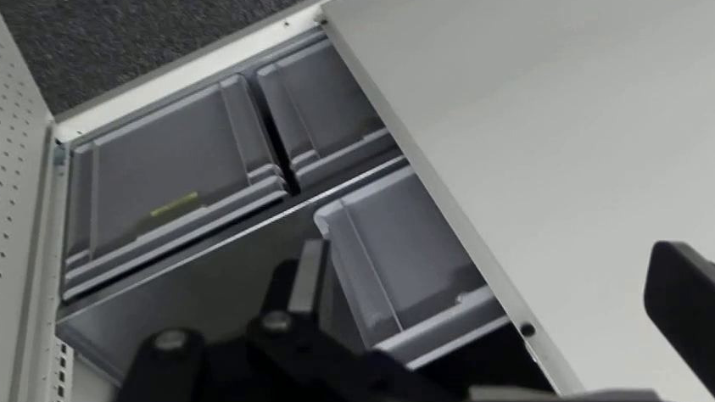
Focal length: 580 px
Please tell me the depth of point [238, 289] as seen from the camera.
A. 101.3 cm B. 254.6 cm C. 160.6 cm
A.
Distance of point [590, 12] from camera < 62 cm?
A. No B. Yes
A.
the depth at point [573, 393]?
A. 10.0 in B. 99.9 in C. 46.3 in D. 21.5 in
D.
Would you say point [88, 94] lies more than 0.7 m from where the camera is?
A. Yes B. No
A.
